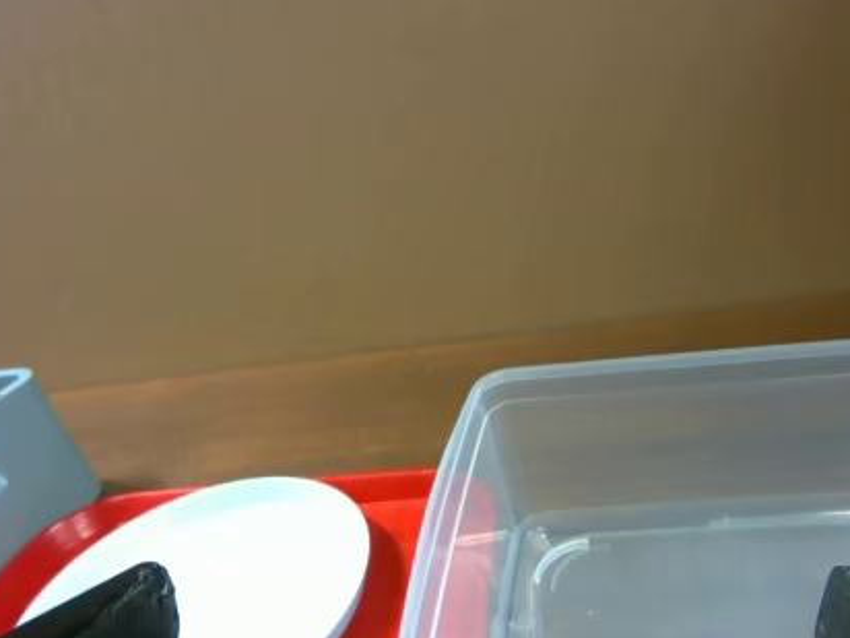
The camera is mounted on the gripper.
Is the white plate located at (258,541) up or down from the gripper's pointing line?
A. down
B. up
A.
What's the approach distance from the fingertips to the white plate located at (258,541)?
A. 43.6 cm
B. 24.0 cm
B.
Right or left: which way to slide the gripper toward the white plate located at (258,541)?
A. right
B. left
B.
